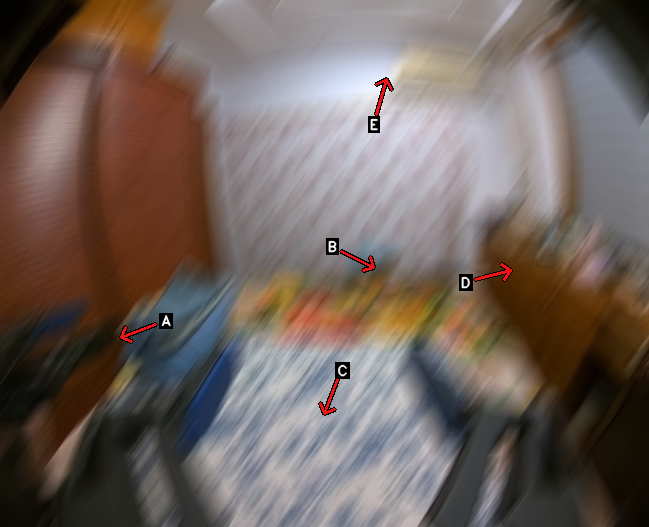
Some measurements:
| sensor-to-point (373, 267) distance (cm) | 195.0 |
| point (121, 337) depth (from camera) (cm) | 80.9 |
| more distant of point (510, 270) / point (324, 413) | point (510, 270) |
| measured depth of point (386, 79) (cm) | 166.7 |
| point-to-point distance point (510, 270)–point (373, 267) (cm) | 104.0 |
